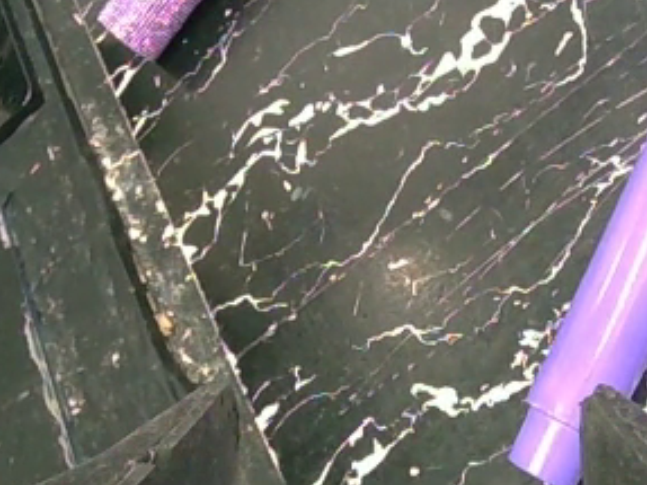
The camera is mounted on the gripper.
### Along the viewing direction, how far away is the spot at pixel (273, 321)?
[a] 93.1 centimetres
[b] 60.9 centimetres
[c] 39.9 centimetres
c

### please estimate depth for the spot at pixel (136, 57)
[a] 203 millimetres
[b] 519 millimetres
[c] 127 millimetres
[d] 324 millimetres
b

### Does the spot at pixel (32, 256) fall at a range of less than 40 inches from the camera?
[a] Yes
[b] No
a

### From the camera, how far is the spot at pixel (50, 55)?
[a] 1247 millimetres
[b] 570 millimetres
b

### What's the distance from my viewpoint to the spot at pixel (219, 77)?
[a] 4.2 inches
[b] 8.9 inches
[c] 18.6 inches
c

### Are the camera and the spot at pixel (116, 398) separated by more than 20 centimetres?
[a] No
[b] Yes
b

